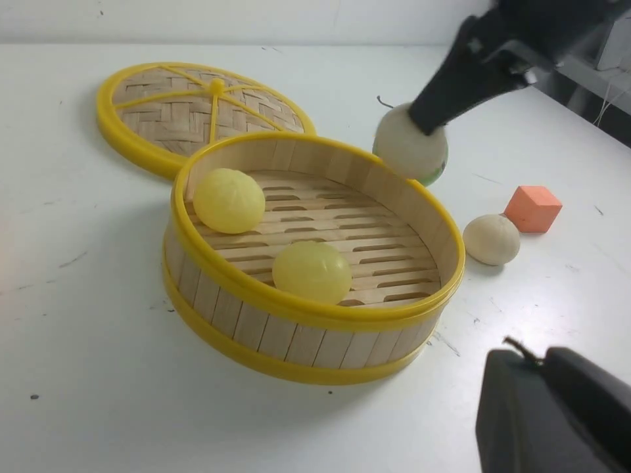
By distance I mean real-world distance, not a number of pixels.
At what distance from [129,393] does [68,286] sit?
3.87 inches

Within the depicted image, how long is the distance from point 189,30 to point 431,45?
0.476 m

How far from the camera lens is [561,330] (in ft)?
1.694

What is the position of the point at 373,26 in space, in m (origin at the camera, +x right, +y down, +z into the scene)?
(0.093, -0.336, 0.958)

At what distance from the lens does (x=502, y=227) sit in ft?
1.754

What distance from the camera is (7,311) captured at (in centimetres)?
37.3

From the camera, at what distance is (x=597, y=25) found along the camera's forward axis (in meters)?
0.328

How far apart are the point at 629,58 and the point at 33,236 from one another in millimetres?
1324

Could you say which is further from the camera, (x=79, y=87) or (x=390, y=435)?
(x=79, y=87)

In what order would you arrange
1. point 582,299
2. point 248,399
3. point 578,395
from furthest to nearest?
point 582,299, point 248,399, point 578,395

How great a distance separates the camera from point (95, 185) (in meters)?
0.496

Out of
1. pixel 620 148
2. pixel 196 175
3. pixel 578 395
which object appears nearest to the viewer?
pixel 578 395

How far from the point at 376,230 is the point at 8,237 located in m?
0.280

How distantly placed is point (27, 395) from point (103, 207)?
0.606 ft

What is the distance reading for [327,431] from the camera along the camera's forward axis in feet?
1.209

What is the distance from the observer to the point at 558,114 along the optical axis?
0.953m

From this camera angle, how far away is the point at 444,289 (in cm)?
39.9

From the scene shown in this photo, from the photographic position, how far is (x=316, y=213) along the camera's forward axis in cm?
49.2

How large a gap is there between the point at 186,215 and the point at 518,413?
32.6cm

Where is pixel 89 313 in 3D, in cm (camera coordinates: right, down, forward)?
(-14.9, 5.1, 38.9)

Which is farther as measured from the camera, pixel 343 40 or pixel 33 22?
pixel 343 40

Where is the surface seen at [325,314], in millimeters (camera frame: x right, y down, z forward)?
(6, 47, 353)

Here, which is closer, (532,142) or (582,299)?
(582,299)
